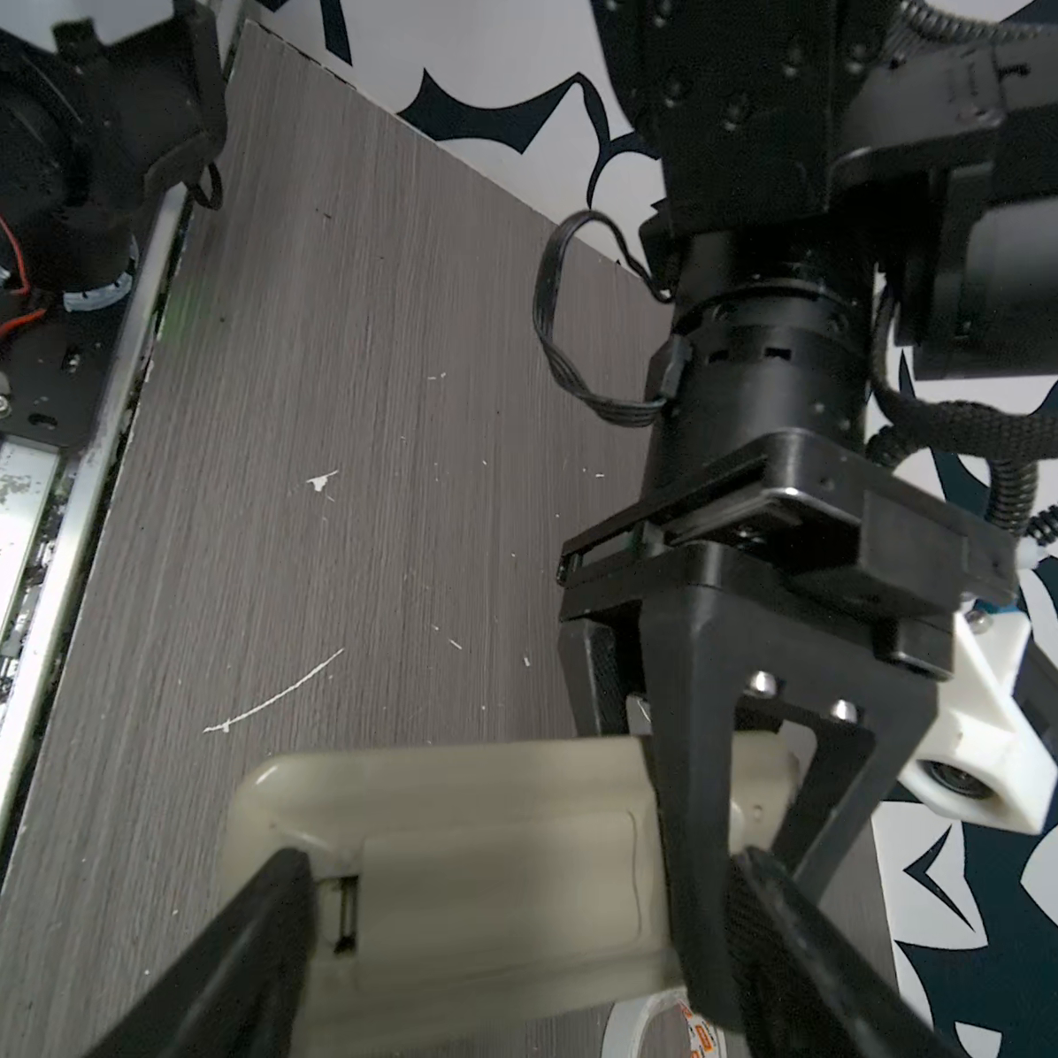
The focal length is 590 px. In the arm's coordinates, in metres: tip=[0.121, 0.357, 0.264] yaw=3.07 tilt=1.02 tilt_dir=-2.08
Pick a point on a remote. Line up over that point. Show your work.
Remote: at (447, 799)
Where the gripper would land: (460, 871)
Error right in the picture ≈ -0.004 m
Error up in the picture ≈ 0.012 m
Picture right, in the arm's axes = (cos(yaw), sin(yaw)) = (cos(3.07), sin(3.07)) = (-0.997, 0.072)
Picture up, in the arm's axes = (-sin(yaw), cos(yaw)) = (-0.072, -0.997)
Move = error right * picture right + error up * picture up = -0.004 * (-0.997, 0.072) + 0.012 * (-0.072, -0.997) = (0.003, -0.012) m
New position = tip + move = (0.121, 0.357) + (0.003, -0.012) = (0.124, 0.345) m
Distance to move = sqrt(0.003^2 + (-0.012)^2) = 0.012 m
Already lined up (within 0.02 m)? 0.012 < 0.02, so yes
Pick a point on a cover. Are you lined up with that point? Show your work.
Cover: at (502, 883)
Where the gripper would land: (460, 871)
Error right in the picture ≈ 0.008 m
Error up in the picture ≈ -0.002 m
Picture right, in the arm's axes = (cos(yaw), sin(yaw)) = (cos(3.07), sin(3.07)) = (-0.997, 0.072)
Picture up, in the arm's axes = (-sin(yaw), cos(yaw)) = (-0.072, -0.997)
Move = error right * picture right + error up * picture up = 0.008 * (-0.997, 0.072) + (-0.002) * (-0.072, -0.997) = (-0.008, 0.003) m
New position = tip + move = (0.121, 0.357) + (-0.008, 0.003) = (0.113, 0.360) m
Distance to move = sqrt((-0.008)^2 + 0.003^2) = 0.009 m
Lined up (within 0.02 m)? 0.009 < 0.02, so yes
